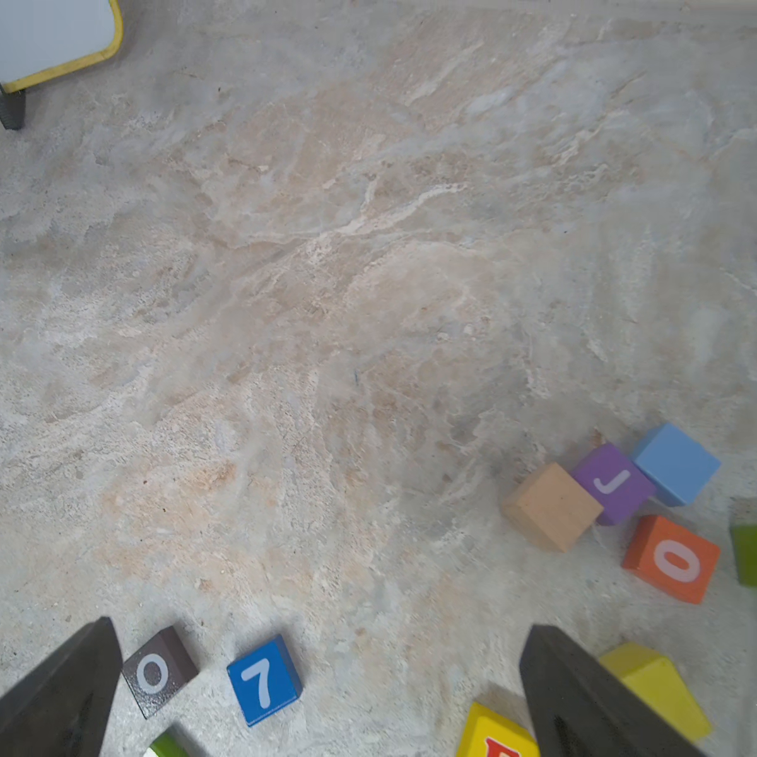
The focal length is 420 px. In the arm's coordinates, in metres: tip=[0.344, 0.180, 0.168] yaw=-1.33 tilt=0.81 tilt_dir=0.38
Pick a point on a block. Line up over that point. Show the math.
Block: at (552, 511)
Going straight down, the gripper lands at: (358, 592)
Gap right in the image ≈ 0.099 m
Gap up in the image ≈ 0.038 m
Image right, in the arm's axes = (cos(yaw), sin(yaw)) = (cos(-1.33), sin(-1.33)) = (0.238, -0.971)
Image up, in the arm's axes = (-sin(yaw), cos(yaw)) = (0.971, 0.238)
Move = gap right × image right + gap up × image up = 0.099 × (0.238, -0.971) + 0.038 × (0.971, 0.238) = (0.060, -0.087) m
Goal = tip + move = (0.344, 0.180) + (0.060, -0.087) = (0.404, 0.093) m
Length of the move = √(0.060² + (-0.087)²) = 0.106 m
Lined up before moving (within 0.02 m)? 0.106 ≥ 0.02, so no
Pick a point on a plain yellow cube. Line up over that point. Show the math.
Plain yellow cube: at (649, 674)
Going straight down, the gripper lands at: (358, 592)
Gap right in the image ≈ 0.130 m
Gap up in the image ≈ -0.027 m
Image right, in the arm's axes = (cos(yaw), sin(yaw)) = (cos(-1.33), sin(-1.33)) = (0.238, -0.971)
Image up, in the arm's axes = (-sin(yaw), cos(yaw)) = (0.971, 0.238)
Move = gap right × image right + gap up × image up = 0.130 × (0.238, -0.971) + (-0.027) × (0.971, 0.238) = (0.005, -0.133) m
Goal = tip + move = (0.344, 0.180) + (0.005, -0.133) = (0.349, 0.047) m
Length of the move = √(0.005² + (-0.133)²) = 0.133 m
Lined up before moving (within 0.02 m)? 0.133 ≥ 0.02, so no
